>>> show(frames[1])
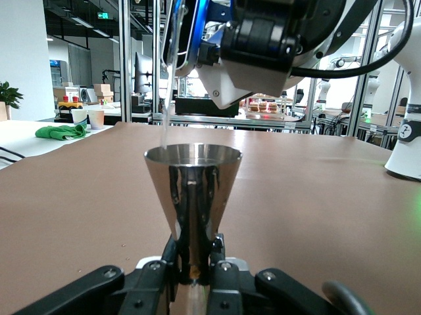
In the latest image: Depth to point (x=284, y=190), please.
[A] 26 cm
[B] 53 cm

B

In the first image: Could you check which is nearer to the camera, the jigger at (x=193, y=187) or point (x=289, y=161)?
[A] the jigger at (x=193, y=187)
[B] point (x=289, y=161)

A

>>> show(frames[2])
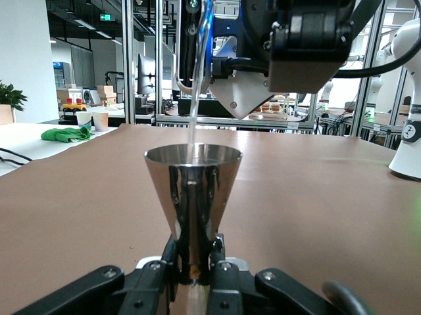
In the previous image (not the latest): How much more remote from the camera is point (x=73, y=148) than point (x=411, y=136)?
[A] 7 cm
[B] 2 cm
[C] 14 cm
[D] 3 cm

C

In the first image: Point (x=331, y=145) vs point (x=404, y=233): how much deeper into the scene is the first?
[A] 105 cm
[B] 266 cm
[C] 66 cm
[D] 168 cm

C

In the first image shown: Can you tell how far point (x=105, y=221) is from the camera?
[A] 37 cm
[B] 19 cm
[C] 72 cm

A

